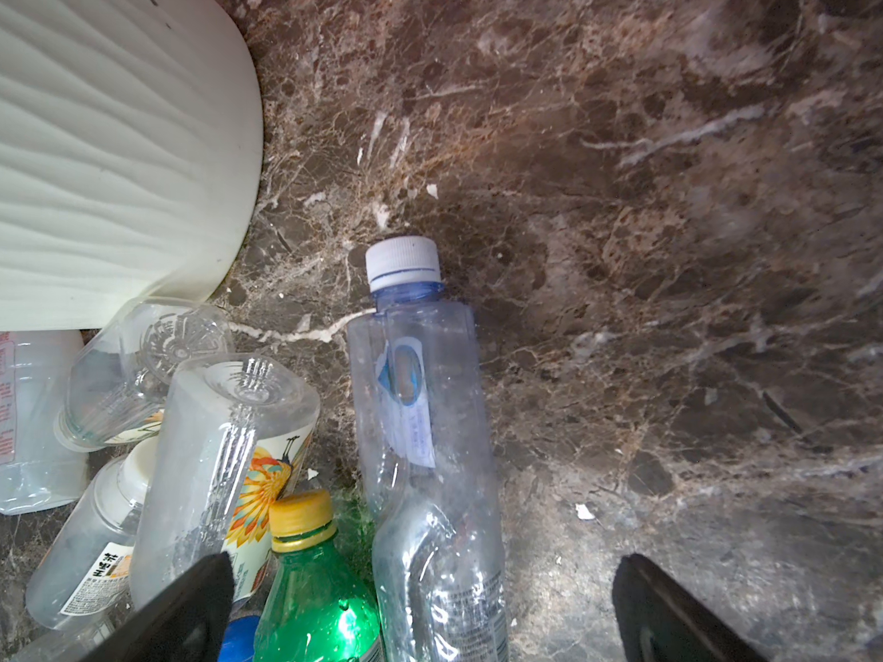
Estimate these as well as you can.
Query: From where the fingers are now, what move reaches the green bottle? Give all three directions.
1) 4.6 cm to the right, 9.4 cm up, 3.6 cm forward 2) 4.6 cm to the left, 9.4 cm down, 3.6 cm forward 3) 4.6 cm to the left, 9.4 cm up, 3.6 cm forward 4) 4.6 cm to the right, 9.4 cm down, 3.6 cm forward
Result: 2
Query: Lining up with the white cap at (400, 261) — what's the left/right and up/down move for the gripper?
1) 0.9 cm to the left, 4.9 cm up 2) 0.9 cm to the left, 4.9 cm down
Result: 1
Query: Project the fingertip-to-white cap at (400, 261) vector onto the approach axis: how long is it?
1) 6.6 cm 2) 9.4 cm
Result: 2
Query: After a 9 cm push forward along its pointing axis, is the end effector still shy of the yellow cap at (301, 513)?
1) No 2) Yes
Result: 1
Query: In which direction and by how much should the end effector translate sideways to align with the yellow cap at (301, 513)?
1) 5.7 cm to the right 2) 5.7 cm to the left
Result: 2
